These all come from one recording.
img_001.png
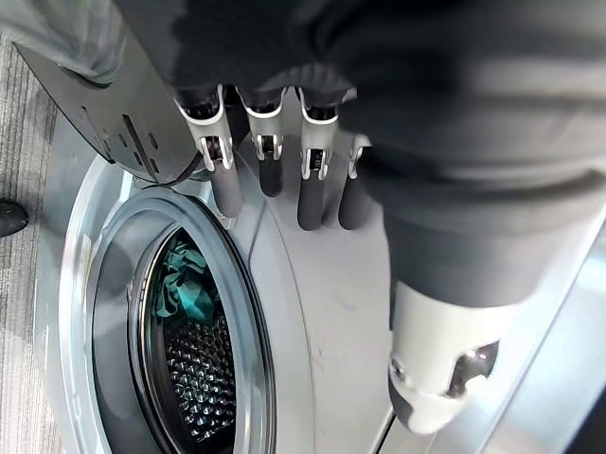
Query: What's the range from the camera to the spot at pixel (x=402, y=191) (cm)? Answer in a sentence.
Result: From the lens, the spot at pixel (x=402, y=191) is about 6.3 centimeters away.
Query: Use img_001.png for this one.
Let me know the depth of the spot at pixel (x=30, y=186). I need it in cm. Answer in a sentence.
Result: The scene depth at the spot at pixel (x=30, y=186) is 51.5 centimeters.
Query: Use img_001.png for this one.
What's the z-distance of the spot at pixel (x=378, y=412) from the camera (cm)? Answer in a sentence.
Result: Relative to the camera, the spot at pixel (x=378, y=412) sits at a depth of 15.2 centimeters.
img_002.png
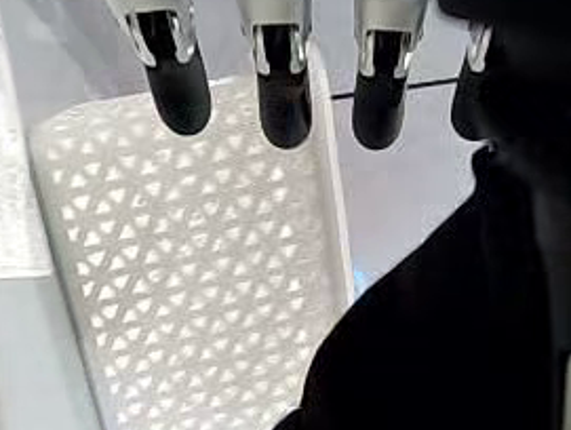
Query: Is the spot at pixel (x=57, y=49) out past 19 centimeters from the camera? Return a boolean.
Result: True
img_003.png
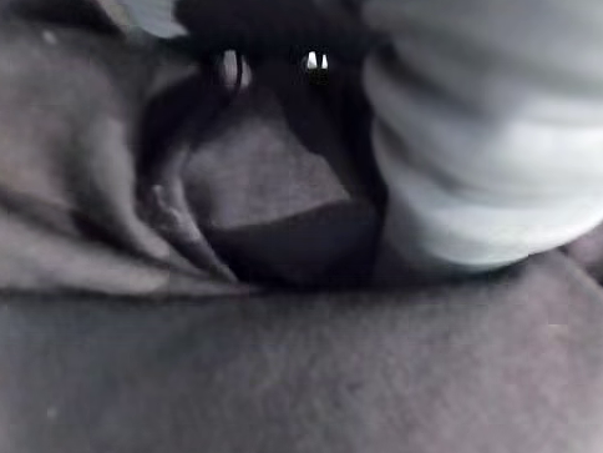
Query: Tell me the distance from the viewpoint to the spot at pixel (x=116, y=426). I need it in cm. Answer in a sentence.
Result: The depth of the spot at pixel (x=116, y=426) is 5.8 centimeters.
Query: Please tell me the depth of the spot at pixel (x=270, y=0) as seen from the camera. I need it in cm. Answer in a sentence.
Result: The distance between the lens and the spot at pixel (x=270, y=0) is 7.3 centimeters.
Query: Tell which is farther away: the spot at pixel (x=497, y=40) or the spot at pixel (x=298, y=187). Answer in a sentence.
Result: From the camera's viewpoint, the farther of the spot at pixel (x=497, y=40) and the spot at pixel (x=298, y=187) is the spot at pixel (x=298, y=187).
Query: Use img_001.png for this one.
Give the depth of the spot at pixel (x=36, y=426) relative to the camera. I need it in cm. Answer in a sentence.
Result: The z-distance from the camera to the spot at pixel (x=36, y=426) is 67.4 centimeters.
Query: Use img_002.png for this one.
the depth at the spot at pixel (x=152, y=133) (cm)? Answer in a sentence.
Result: The spot at pixel (x=152, y=133) has a depth from the camera of 33.2 centimeters.
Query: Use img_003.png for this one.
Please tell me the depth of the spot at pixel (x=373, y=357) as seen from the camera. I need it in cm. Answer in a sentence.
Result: The image puts the spot at pixel (x=373, y=357) at a depth of 5.6 centimeters.
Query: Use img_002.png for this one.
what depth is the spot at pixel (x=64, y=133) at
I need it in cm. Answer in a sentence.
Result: Along the camera's viewing axis, the spot at pixel (x=64, y=133) is 33.5 centimeters out.
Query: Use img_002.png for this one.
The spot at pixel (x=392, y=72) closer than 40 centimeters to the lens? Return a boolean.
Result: True
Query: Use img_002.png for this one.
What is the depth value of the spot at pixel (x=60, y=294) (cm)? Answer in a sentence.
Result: From the lens, the spot at pixel (x=60, y=294) is about 32.8 centimeters away.
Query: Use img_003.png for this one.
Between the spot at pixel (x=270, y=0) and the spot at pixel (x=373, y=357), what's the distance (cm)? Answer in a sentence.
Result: The estimated distance from the spot at pixel (x=373, y=357) to the spot at pixel (x=270, y=0) is 6.3 centimeters.
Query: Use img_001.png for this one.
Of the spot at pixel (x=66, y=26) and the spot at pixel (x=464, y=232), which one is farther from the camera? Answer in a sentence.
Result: Between the spot at pixel (x=464, y=232) and the spot at pixel (x=66, y=26), the one lying at greater depth is the spot at pixel (x=66, y=26).
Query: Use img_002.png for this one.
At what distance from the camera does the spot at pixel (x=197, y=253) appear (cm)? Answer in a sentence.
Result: The range from the camera to the spot at pixel (x=197, y=253) is 34.2 centimeters.
